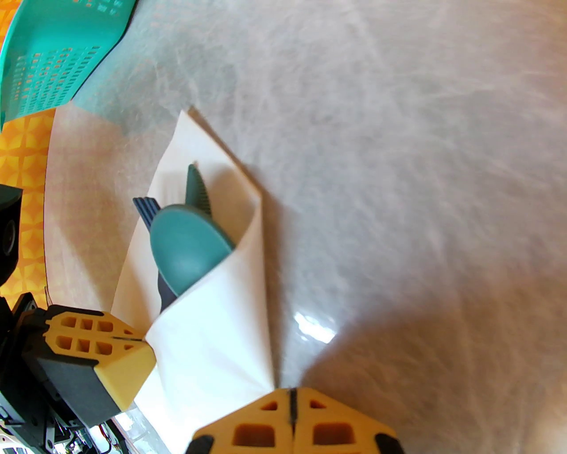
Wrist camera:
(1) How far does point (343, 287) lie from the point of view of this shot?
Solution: 8.0 cm.
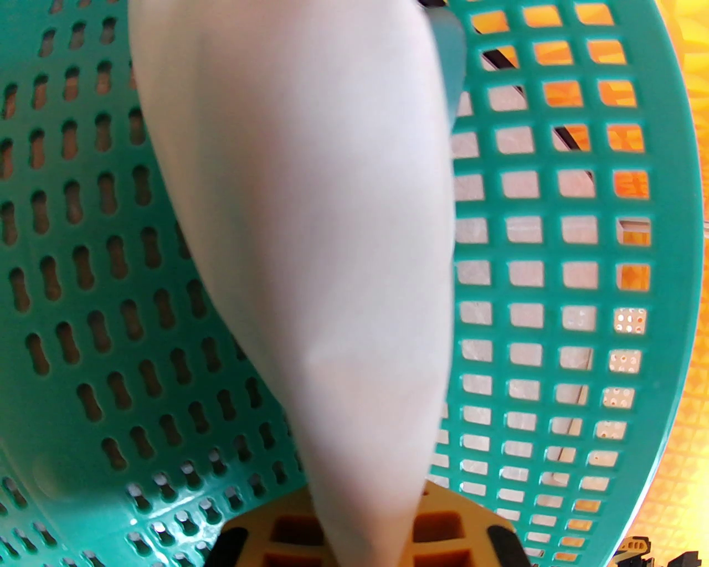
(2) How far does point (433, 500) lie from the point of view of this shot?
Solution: 7.1 cm.
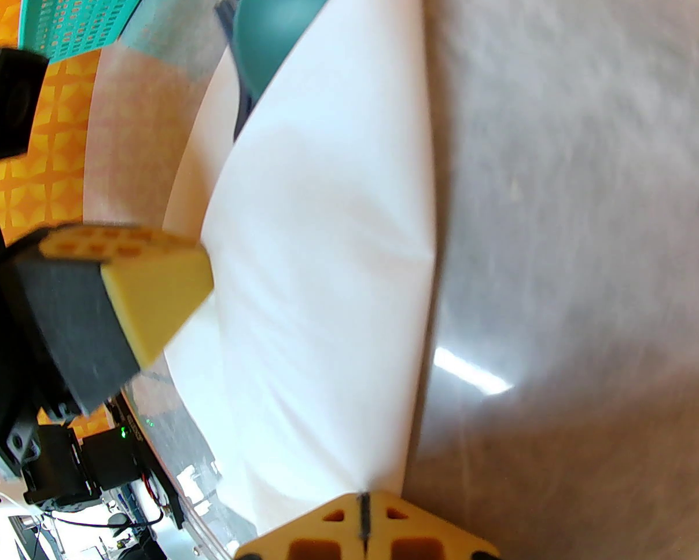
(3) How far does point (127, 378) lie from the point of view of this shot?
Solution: 10.4 cm.
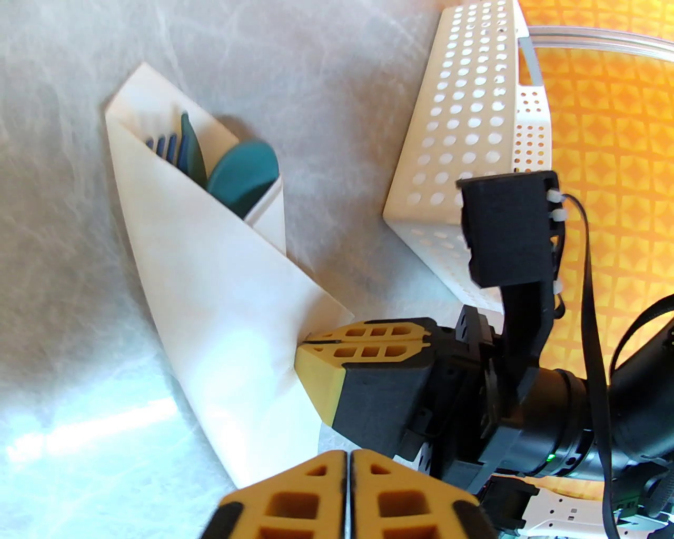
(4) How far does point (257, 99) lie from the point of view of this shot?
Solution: 13.7 cm.
